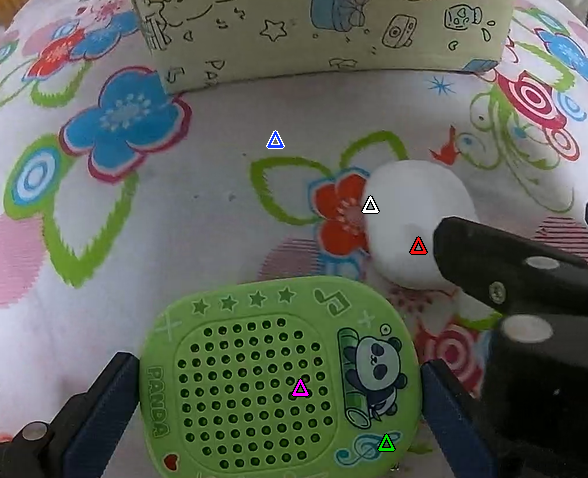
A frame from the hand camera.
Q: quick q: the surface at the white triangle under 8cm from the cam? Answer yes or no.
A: No.
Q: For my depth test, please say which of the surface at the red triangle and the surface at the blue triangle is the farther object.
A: surface at the blue triangle
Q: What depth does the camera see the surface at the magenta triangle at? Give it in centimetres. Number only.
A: 10.2
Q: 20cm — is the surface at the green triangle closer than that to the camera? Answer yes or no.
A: Yes.
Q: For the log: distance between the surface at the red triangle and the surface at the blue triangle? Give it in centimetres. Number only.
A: 8.6
